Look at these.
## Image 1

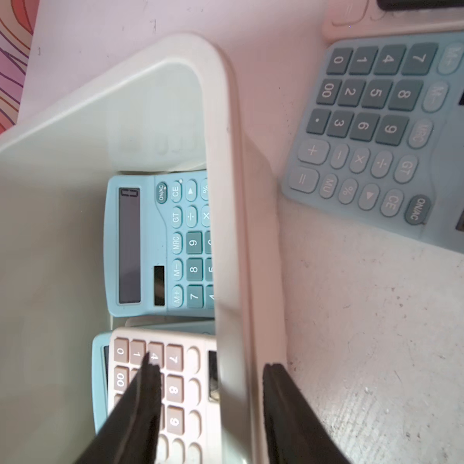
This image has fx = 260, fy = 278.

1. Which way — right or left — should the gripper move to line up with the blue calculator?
left
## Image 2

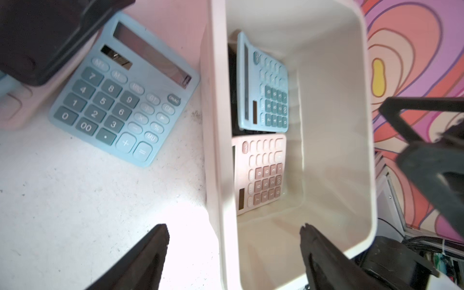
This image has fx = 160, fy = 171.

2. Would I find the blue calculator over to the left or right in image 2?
left
